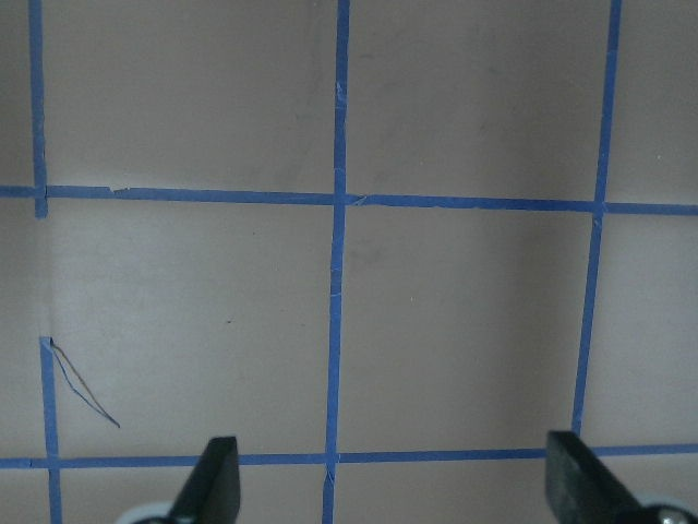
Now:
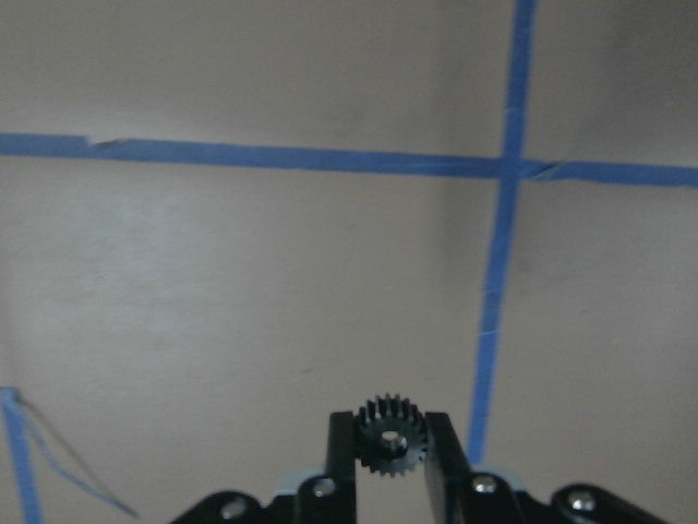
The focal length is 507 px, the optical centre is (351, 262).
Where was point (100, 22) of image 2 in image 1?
[119, 128]
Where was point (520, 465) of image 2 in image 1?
[367, 383]
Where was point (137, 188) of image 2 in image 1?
[134, 213]
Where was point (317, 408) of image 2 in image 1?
[238, 346]
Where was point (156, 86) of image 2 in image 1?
[146, 160]
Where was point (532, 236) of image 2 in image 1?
[356, 237]
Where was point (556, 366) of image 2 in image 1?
[380, 315]
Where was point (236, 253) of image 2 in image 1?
[188, 250]
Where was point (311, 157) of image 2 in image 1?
[230, 195]
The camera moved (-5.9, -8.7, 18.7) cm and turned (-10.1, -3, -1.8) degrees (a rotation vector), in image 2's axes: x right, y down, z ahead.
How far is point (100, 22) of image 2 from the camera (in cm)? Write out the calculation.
Same point in image 1: (119, 128)
Lens distortion: small
Corrected for the turn = (119, 128) rotated by (10.1, 3, 1.8) degrees = (142, 24)
Shift in x = 142 − 100 = 42 px
Pixels from centre = 142 − 351 = -209 px
Depth = (focal length × move right − pixels from centre × move ahead) / shift = (507 × (-5.9) − (-209) × 18.7) / 42 = (-2991.3 − (-3908.3)) / 42 = 917 / 42 = 21.8 cm
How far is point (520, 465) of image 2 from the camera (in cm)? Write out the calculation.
Same point in image 1: (367, 383)
Lens distortion: small
Corrected for the turn = (367, 383) rotated by (10.1, 3, 1.8) degrees = (391, 292)
Shift in y = 292 − 465 = -173 px
Pixels from centre = 292 − 262 = 30 px
Depth = (focal length × move down − pixels from centre × move ahead) / shift = (507 × (-8.7) − 30 × 18.7) / (-173) = (-4410.9 − 561) / (-173) = -4971.9 / (-173) = 28.7 cm
